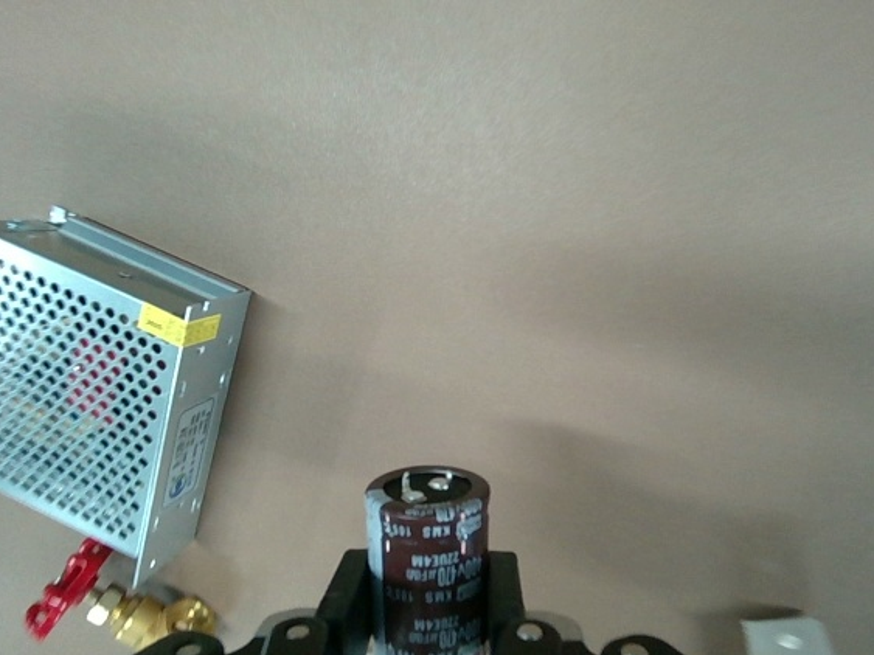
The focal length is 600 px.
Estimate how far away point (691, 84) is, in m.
0.188
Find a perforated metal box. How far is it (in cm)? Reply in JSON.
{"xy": [81, 388], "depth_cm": 23.1}
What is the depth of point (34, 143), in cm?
24.8
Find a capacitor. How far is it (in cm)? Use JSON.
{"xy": [427, 576], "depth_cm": 13.7}
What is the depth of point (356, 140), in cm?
21.7
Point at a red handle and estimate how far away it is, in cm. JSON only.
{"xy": [70, 589], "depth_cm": 26.4}
